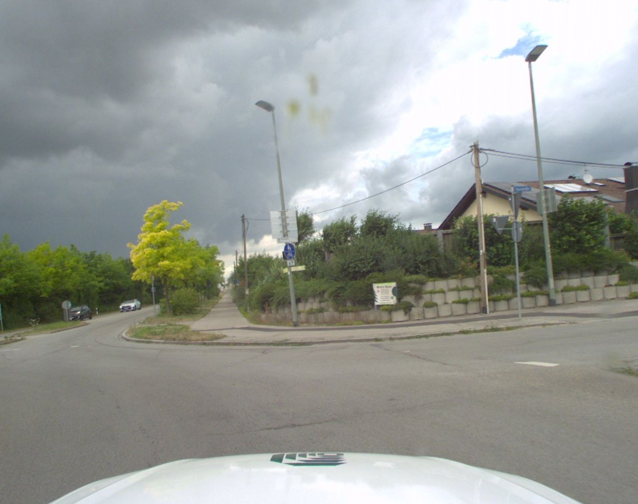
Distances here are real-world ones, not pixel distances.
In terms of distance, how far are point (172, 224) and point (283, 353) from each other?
2211 centimetres

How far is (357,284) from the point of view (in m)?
15.9

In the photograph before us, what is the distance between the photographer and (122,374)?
346 inches

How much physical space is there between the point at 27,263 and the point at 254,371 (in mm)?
37597

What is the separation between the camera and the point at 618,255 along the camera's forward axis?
51.6 ft

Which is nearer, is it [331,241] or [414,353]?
[414,353]

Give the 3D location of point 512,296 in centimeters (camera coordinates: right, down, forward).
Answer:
(636, 149, 1503)

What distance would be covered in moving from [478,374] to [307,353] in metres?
4.21

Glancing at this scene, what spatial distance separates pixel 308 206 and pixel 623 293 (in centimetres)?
1421

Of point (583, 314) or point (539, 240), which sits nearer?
point (583, 314)

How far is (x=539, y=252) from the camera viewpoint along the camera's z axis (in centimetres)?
1670

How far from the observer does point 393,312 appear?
14777mm

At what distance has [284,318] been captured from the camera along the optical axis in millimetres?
18279

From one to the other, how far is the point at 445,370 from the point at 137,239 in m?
26.7

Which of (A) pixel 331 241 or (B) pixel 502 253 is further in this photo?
(A) pixel 331 241

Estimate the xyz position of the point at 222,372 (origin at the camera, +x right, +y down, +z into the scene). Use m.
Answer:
(-1.86, 2.28, 8.36)

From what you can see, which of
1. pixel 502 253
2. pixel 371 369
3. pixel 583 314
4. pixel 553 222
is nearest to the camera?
pixel 371 369

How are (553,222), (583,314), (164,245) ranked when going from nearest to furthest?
(583,314)
(553,222)
(164,245)

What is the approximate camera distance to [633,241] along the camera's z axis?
55.3 ft

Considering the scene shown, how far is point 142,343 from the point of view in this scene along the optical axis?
1496 centimetres

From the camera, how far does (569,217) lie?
16277mm

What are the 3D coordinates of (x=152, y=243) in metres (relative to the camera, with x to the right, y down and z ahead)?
(-10.97, -0.50, 29.16)

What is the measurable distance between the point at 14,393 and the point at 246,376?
412 cm
